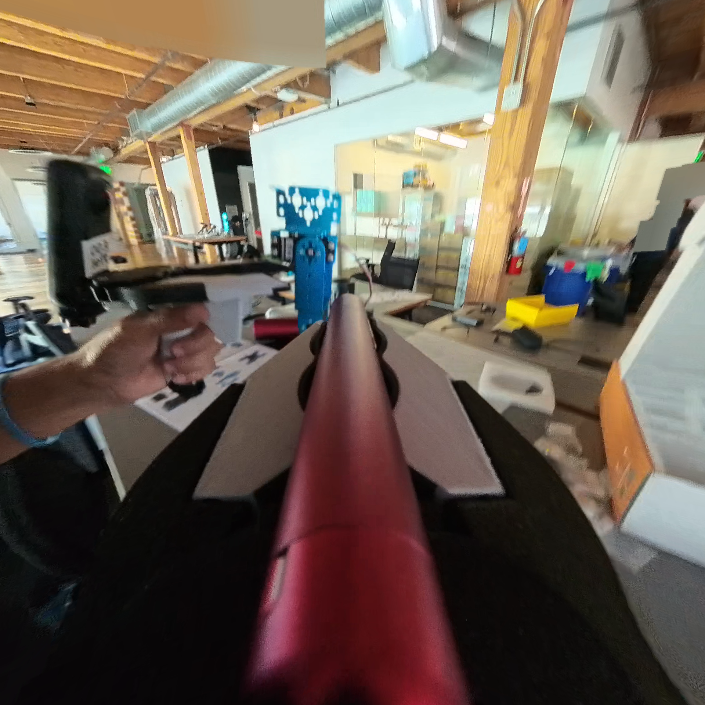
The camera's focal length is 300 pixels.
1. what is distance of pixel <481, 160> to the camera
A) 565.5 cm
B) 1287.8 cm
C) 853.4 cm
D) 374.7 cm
D
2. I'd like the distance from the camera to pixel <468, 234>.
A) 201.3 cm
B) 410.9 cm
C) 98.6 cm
B
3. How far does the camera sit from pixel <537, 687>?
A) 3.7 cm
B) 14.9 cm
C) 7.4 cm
A
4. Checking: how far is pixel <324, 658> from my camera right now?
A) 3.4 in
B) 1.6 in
B
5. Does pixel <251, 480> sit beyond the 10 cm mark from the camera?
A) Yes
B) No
B
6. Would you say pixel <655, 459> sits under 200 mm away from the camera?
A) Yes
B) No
B
